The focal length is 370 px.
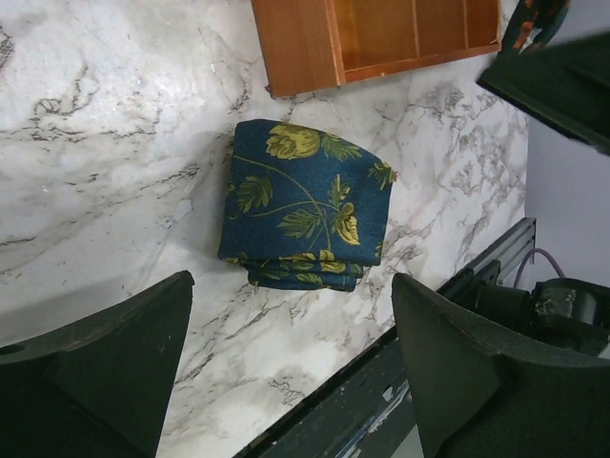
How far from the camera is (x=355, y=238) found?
192 mm

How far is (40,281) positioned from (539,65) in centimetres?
25.1

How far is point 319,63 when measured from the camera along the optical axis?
184mm

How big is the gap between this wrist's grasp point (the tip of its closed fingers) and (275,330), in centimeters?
10.2

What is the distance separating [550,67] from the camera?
0.189 metres

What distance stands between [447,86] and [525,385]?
0.387 metres

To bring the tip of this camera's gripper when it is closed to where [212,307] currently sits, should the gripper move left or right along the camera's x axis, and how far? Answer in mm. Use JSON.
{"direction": "left", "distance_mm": 45}

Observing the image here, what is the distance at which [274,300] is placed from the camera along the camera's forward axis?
0.773ft

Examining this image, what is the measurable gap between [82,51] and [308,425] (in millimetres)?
267

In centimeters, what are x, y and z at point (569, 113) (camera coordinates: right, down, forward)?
(13.5, -6.2, 19.0)

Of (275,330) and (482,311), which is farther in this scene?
(482,311)

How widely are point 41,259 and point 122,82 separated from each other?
0.257 feet

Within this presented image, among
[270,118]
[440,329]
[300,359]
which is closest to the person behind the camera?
[440,329]

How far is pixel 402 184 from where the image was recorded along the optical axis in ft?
1.109

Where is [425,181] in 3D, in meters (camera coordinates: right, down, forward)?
(0.117, -0.052, 0.372)

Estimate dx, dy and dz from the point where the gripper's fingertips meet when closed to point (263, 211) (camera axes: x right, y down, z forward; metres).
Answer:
(-0.013, -0.029, 0.018)

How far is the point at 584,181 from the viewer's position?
63.3cm

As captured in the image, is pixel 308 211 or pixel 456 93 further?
pixel 456 93

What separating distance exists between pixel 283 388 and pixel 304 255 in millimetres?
126

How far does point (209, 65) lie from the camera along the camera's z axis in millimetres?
184

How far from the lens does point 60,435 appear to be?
7.0cm

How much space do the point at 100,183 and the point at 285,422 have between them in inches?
7.85

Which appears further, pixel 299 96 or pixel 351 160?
pixel 299 96

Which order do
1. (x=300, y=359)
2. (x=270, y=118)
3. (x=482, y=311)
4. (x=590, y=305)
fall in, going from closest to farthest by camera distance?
1. (x=270, y=118)
2. (x=300, y=359)
3. (x=590, y=305)
4. (x=482, y=311)

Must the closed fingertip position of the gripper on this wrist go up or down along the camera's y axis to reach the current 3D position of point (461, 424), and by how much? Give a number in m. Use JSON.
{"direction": "down", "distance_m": 0.024}

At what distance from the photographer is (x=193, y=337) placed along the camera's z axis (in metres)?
0.196

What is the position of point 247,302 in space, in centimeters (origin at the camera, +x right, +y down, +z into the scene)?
(-3.6, 4.1, 22.0)
